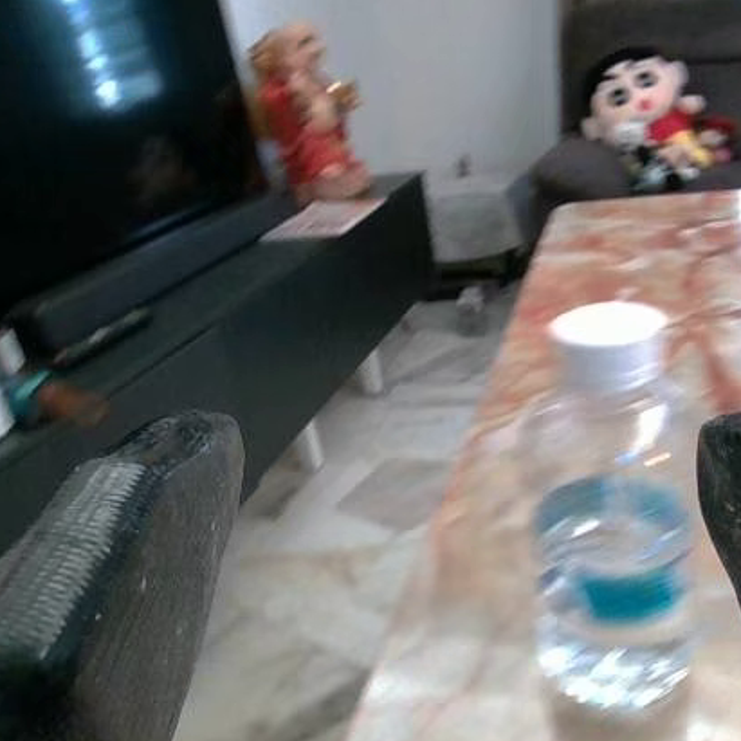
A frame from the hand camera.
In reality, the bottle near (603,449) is 0.047m wide.
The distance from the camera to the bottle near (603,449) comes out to 0.224m.
